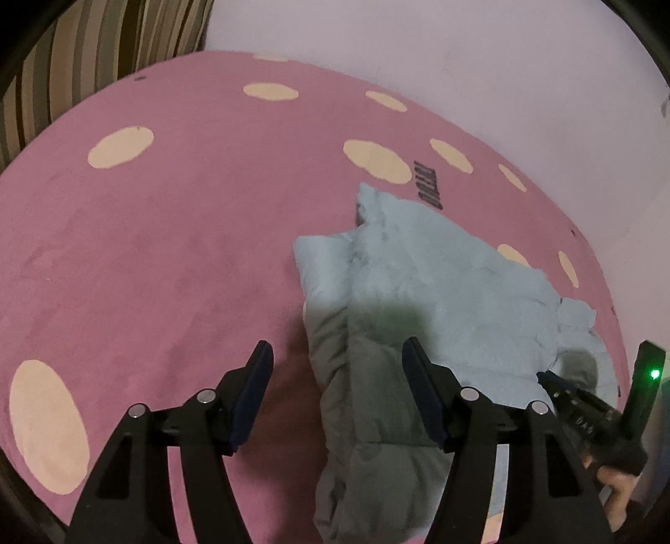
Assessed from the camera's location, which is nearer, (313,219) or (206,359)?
(206,359)

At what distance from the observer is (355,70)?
22.48 inches

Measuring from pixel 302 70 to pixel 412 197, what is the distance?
527 mm

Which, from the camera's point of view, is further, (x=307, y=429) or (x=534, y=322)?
(x=534, y=322)

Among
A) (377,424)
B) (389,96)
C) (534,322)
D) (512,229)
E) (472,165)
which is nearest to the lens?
(377,424)

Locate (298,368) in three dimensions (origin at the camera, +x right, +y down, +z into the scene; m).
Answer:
(-0.026, 0.058, 0.164)

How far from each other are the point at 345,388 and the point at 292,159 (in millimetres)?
261

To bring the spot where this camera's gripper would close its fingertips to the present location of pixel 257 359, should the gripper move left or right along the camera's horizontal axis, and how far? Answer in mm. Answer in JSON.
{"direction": "left", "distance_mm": 32}

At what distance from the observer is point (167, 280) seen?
0.162m

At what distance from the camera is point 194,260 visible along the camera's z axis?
17.8 centimetres

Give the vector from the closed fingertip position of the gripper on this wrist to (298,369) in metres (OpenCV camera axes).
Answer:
(-0.026, 0.024, 0.034)

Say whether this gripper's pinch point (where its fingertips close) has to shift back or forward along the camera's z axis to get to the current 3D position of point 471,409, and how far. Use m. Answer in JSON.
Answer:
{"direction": "back", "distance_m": 0.066}

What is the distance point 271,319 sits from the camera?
0.176 m

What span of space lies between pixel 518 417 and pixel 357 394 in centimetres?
7.5

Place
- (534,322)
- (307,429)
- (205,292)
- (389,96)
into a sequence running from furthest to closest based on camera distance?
(389,96) → (534,322) → (205,292) → (307,429)

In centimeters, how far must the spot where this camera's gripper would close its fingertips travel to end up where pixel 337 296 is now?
2.9

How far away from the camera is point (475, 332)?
0.543 feet

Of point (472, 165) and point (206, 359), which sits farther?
point (472, 165)

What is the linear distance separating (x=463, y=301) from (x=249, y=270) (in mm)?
163

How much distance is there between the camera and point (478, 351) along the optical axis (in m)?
0.159

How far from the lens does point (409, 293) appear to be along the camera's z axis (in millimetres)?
153

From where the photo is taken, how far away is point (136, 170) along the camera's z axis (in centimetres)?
20.2

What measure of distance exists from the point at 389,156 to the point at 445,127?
374mm

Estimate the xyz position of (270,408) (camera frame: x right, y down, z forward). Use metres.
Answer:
(-0.042, 0.079, 0.144)

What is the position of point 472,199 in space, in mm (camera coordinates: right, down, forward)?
(233, -143, 386)

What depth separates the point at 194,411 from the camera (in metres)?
0.065

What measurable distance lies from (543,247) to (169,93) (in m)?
0.814
